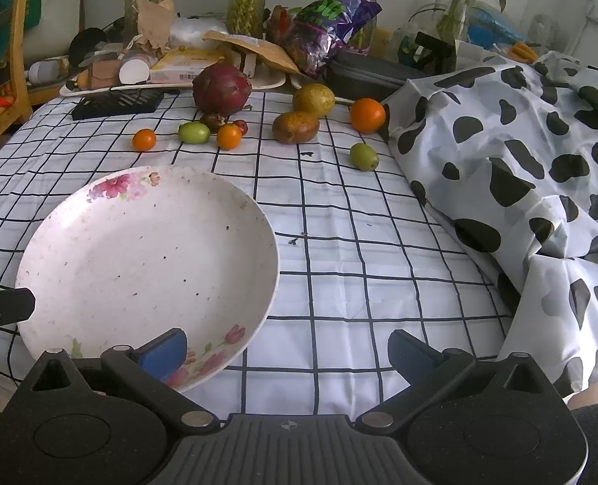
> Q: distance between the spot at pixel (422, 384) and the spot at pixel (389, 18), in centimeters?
About 119.4 centimeters.
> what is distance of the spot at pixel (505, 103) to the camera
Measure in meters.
About 0.348 meters.
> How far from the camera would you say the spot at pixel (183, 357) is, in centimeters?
About 11.6 centimeters.
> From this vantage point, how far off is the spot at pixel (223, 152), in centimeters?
About 33.3 centimeters.
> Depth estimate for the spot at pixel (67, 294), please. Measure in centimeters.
About 18.0 centimeters.
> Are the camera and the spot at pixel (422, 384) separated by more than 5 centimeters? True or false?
True.
